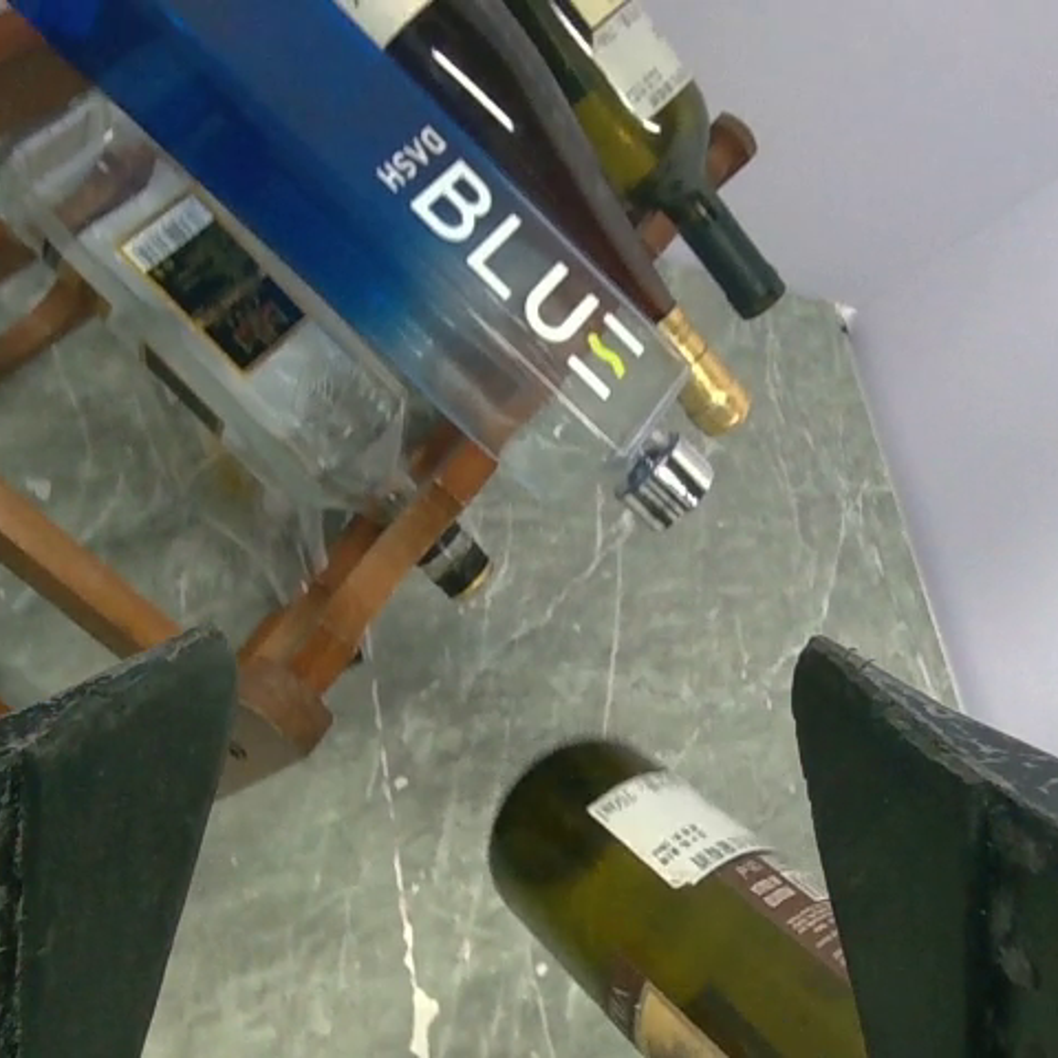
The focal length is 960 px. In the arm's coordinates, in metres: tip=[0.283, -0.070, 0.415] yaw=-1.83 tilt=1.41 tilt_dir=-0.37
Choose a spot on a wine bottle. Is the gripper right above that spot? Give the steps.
Wine bottle: pixel (459, 45)
Going straight down, the gripper lands at: (74, 901)
Gap right in the image ≈ 0.025 m
Gap up in the image ≈ 0.288 m
Image right, in the arm's axes = (cos(yaw), sin(yaw)) = (cos(-1.83), sin(-1.83)) = (-0.256, -0.967)
Image up, in the arm's axes = (-sin(yaw), cos(yaw)) = (0.967, -0.256)
Move = gap right × image right + gap up × image up = 0.025 × (-0.256, -0.967) + 0.288 × (0.967, -0.256) = (0.272, -0.098) m
Target = tip + move = (0.283, -0.070) + (0.272, -0.098) = (0.555, -0.168) m
Length of the move = √(0.272² + (-0.098)²) = 0.289 m
Lined up (within 0.02 m)? 0.289 ≥ 0.02, so no
